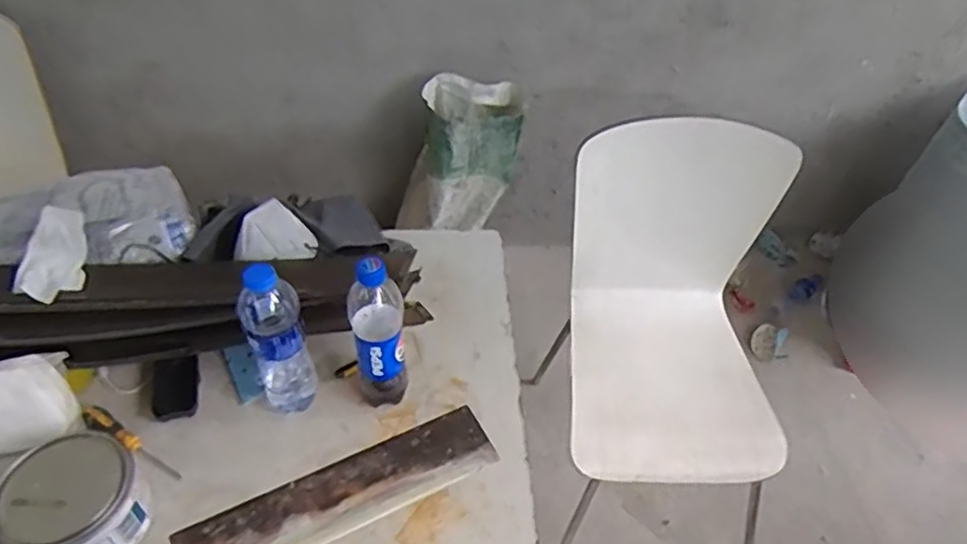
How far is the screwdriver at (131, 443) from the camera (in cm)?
77.7
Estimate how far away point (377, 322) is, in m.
0.736
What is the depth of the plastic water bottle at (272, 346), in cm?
76.3
